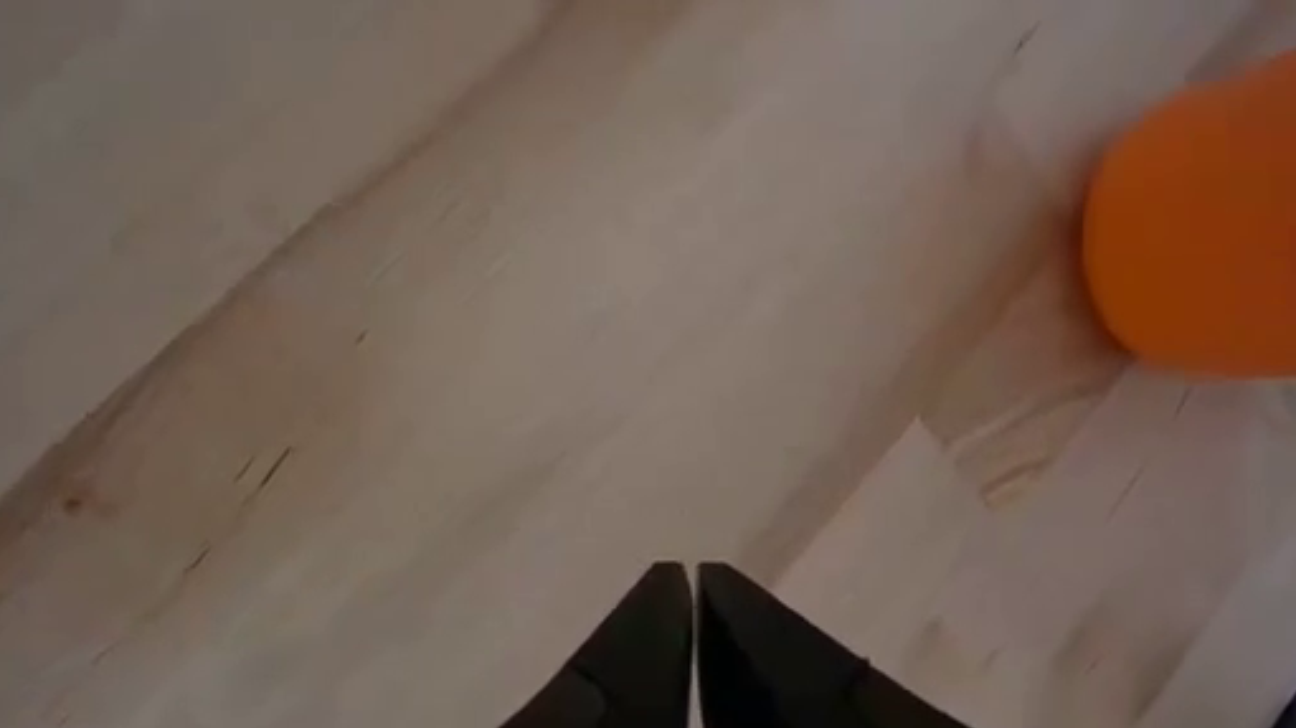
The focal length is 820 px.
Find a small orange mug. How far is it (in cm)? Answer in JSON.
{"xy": [1274, 227], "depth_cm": 18.7}
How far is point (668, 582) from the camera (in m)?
0.098
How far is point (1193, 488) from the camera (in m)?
0.269
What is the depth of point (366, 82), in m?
0.168
